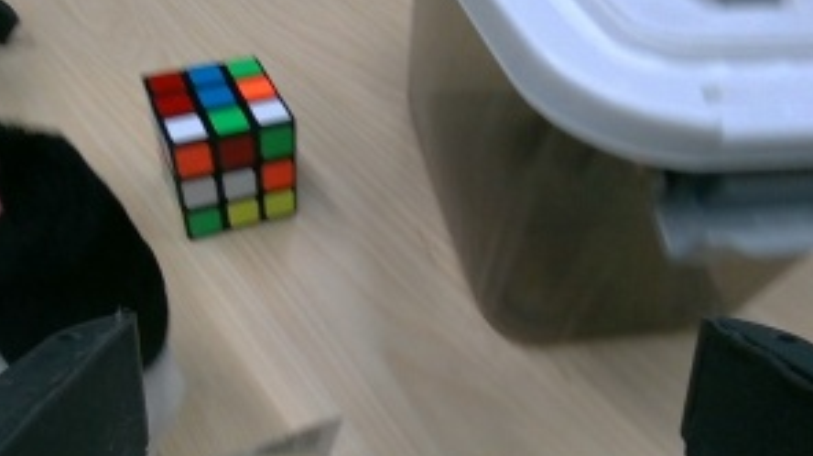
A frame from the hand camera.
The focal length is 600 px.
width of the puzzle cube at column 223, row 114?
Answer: Approximately 5.7 cm.
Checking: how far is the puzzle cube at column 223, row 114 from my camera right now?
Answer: Approximately 25.8 cm.
